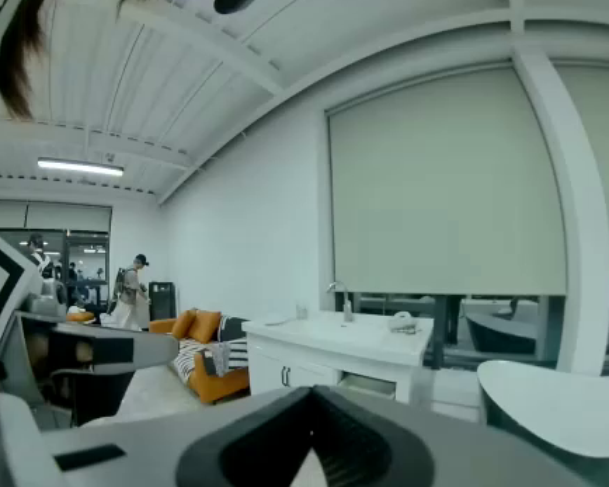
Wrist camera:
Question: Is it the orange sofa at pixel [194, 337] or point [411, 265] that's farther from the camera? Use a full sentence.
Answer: Comparing how far the orange sofa at pixel [194, 337] and point [411, 265] are from the camera, the farther is the orange sofa at pixel [194, 337].

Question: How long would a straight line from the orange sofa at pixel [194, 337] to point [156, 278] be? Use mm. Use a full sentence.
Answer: The distance of the orange sofa at pixel [194, 337] from point [156, 278] is about 2407mm.

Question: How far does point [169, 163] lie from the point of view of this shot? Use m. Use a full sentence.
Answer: Point [169, 163] is at a depth of 2.634m.

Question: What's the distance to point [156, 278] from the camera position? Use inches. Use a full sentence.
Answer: Looking through the camera, point [156, 278] is about 144.9in away.

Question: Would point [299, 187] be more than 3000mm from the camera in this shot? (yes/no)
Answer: no

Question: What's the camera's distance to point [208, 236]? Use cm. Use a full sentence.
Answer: The z-distance from the camera to point [208, 236] is 259.4cm.

